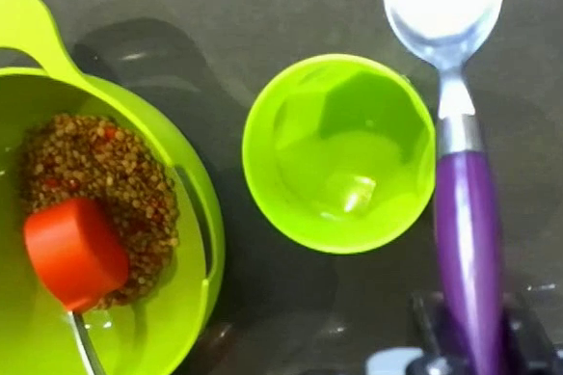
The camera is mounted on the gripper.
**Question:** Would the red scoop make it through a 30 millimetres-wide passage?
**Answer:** No.

